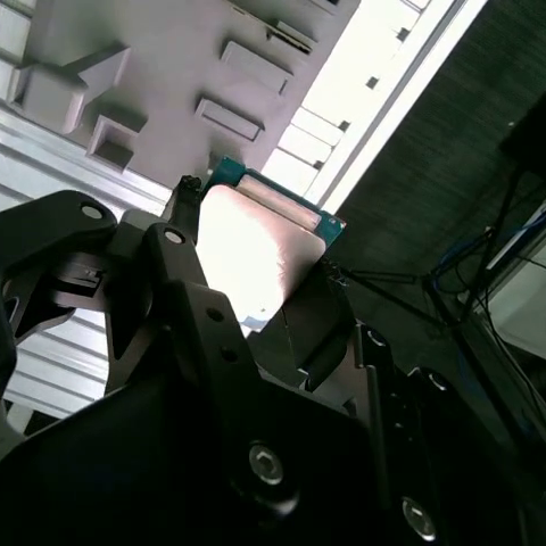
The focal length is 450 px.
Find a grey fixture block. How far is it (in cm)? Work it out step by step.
Pixel: (236, 56)
Edges: (224, 48), (286, 84)
Size in pixels = √((286 - 224)² + (84 - 48)²) = 72 px
Physical size ≈ 5.5 cm
Depth = focal length × physical size / size in pixels = 450 × 5.5 / 72 = 34.4 cm
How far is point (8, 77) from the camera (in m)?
0.376
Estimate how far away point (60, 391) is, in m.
0.576
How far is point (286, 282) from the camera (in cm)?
15.1
